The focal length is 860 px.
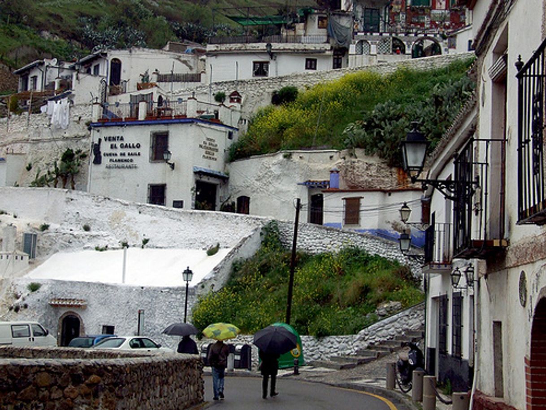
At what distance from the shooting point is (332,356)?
29.0m

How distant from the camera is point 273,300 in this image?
32562mm

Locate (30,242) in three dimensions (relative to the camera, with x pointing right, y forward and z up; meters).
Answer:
(-11.29, 39.84, -1.77)

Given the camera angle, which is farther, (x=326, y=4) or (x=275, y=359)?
(x=326, y=4)

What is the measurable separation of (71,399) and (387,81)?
133 ft

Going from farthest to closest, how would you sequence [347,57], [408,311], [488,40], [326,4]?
[326,4] > [347,57] > [408,311] > [488,40]

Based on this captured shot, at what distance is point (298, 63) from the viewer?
53000 millimetres

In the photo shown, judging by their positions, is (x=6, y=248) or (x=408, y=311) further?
(x=6, y=248)

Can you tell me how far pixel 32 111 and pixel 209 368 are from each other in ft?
110

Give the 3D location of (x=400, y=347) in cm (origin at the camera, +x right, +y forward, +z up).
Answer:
(424, 2850, -474)

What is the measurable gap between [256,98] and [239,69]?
12.7ft

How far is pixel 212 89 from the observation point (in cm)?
5178

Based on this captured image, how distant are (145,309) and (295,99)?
19503 mm

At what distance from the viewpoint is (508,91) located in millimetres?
10211

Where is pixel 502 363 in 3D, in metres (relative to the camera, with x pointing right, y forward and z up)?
(2.83, 10.55, -1.95)

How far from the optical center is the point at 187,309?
33.2 metres

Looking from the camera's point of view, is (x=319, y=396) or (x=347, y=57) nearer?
(x=319, y=396)

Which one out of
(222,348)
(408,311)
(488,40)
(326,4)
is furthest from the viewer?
(326,4)

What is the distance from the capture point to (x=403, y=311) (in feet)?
96.1

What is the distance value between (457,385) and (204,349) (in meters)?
13.6

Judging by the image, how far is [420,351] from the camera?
20547 mm

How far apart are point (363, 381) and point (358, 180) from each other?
19.2m

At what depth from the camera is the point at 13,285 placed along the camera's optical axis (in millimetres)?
36625
